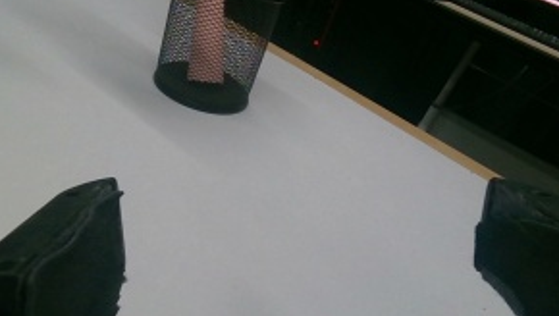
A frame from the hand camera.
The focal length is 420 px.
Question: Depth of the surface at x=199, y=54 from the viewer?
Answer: It's roughly 31.1 centimetres from the lens.

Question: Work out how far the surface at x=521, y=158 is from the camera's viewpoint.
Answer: 159.6 centimetres from the camera.

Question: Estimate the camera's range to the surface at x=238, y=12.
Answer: Around 29.6 centimetres.

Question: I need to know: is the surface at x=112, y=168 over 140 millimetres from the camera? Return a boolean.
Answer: true

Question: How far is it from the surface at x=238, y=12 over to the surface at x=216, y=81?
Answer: Roughly 5.5 centimetres.

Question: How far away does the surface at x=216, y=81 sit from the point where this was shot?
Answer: Close to 32.4 centimetres.

